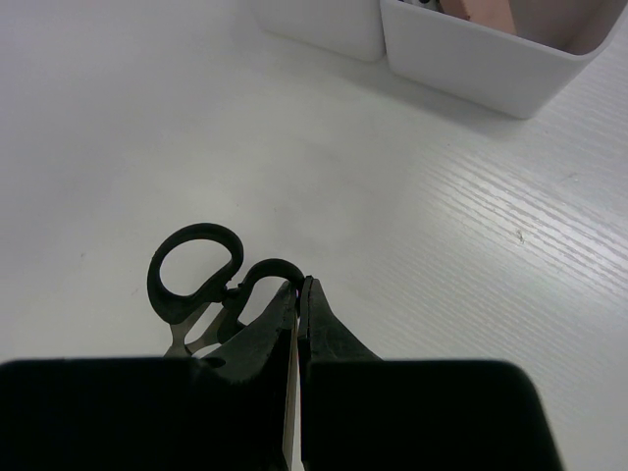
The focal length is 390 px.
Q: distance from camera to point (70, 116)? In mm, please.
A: approx. 288 mm
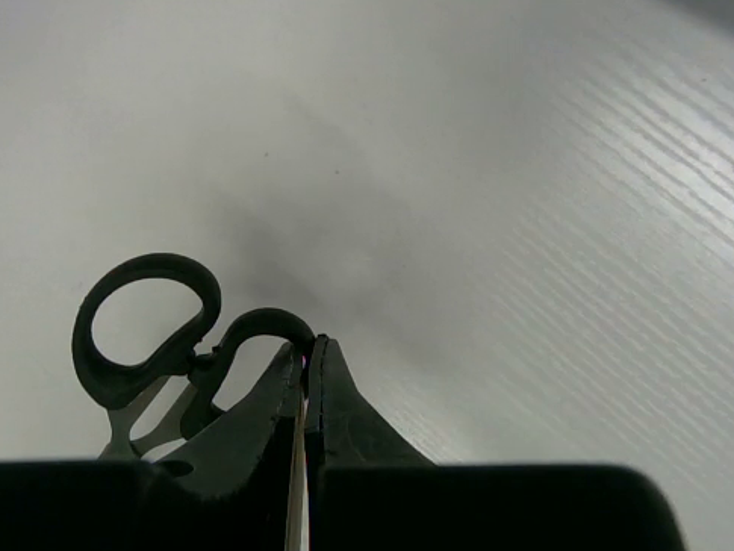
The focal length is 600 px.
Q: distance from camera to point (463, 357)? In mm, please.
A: approx. 196 mm
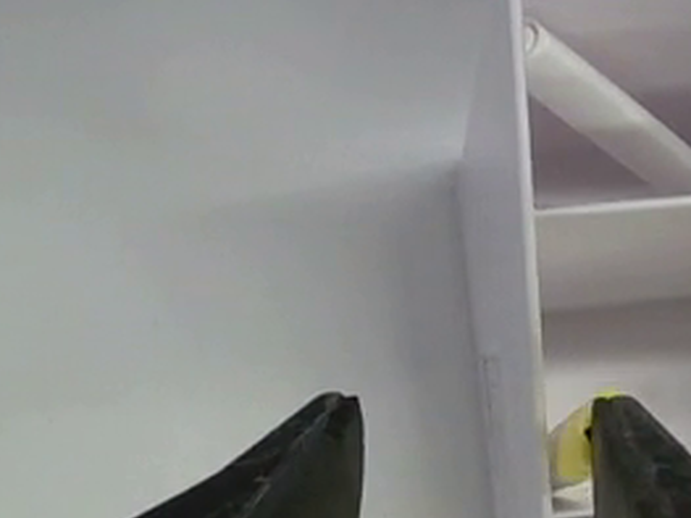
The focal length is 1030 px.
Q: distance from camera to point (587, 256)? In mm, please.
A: approx. 202 mm
